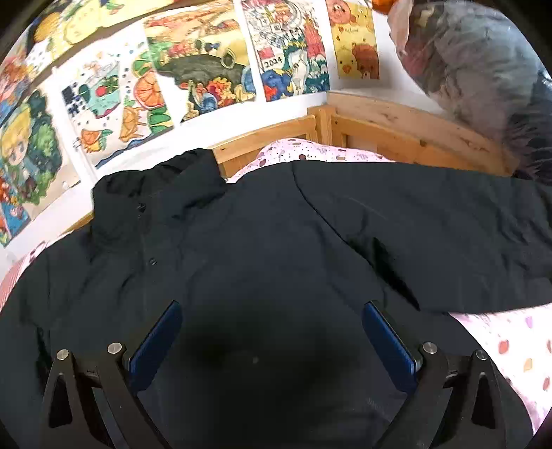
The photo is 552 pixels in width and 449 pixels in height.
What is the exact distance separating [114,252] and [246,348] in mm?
244

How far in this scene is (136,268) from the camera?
247 millimetres

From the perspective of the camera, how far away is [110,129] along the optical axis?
42.0 cm

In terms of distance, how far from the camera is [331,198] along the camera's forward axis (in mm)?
250

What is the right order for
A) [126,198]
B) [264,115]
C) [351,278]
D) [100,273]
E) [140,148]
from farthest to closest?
1. [264,115]
2. [140,148]
3. [126,198]
4. [100,273]
5. [351,278]

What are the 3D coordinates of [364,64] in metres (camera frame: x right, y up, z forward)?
(0.360, 0.662, 0.652)

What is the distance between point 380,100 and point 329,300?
0.55m

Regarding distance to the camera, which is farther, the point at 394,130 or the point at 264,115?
the point at 264,115

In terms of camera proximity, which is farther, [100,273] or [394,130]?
[394,130]

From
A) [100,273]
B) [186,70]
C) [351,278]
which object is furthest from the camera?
[186,70]

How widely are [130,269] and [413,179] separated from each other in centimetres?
39.5

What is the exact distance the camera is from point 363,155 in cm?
38.0

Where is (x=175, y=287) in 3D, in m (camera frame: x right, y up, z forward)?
(-0.115, -0.071, 0.222)

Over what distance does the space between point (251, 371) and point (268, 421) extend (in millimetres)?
46

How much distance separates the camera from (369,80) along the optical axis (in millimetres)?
706

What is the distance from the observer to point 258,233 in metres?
0.25

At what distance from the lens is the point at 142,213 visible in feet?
0.96

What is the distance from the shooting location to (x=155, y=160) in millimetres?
539

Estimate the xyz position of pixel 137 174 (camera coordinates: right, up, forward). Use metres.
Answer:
(-0.237, 0.090, 0.313)

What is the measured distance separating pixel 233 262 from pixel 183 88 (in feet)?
1.72

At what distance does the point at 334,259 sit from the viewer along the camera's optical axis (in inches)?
8.03

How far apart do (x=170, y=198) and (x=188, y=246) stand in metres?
0.09

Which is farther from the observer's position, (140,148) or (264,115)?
(264,115)
